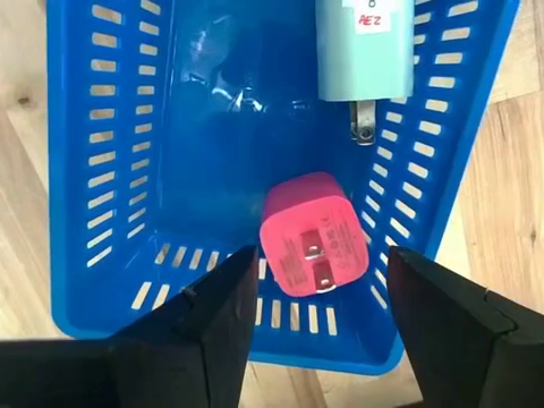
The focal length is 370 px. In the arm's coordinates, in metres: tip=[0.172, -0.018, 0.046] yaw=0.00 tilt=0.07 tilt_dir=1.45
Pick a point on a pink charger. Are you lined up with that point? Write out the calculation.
Pink charger: at (314, 249)
Spot straight below the gripper: (324, 241)
Offset right in the image ≈ -0.003 m
Offset up in the image ≈ -0.003 m
Image right, in the arm's axes = (cos(yaw), sin(yaw)) = (cos(0.00), sin(0.00)) = (1.000, 0.000)
Image up, in the arm's axes = (-sin(yaw), cos(yaw)) = (0.000, 1.000)
Move = offset right × image right + offset up × image up = -0.003 × (1.000, 0.000) + (-0.003) × (0.000, 1.000) = (-0.003, -0.003) m
Goal = tip + move = (0.172, -0.018) + (-0.003, -0.003) = (0.169, -0.021) m
Length of the move = √((-0.003)² + (-0.003)²) = 0.004 m
Lined up (within 0.02 m)? 0.004 < 0.02, so yes
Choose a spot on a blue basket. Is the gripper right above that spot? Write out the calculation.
Blue basket: at (139, 170)
Spot straight below the gripper: (324, 241)
Offset right in the image ≈ -0.068 m
Offset up in the image ≈ 0.020 m
Image right, in the arm's axes = (cos(yaw), sin(yaw)) = (cos(0.00), sin(0.00)) = (1.000, 0.000)
Image up, in the arm's axes = (-sin(yaw), cos(yaw)) = (0.000, 1.000)
Move = offset right × image right + offset up × image up = -0.068 × (1.000, 0.000) + 0.020 × (0.000, 1.000) = (-0.068, 0.020) m
Goal = tip + move = (0.172, -0.018) + (-0.068, 0.020) = (0.104, 0.002) m
Length of the move = √((-0.068)² + 0.020²) = 0.071 m
Lined up (within 0.02 m)? 0.071 ≥ 0.02, so no
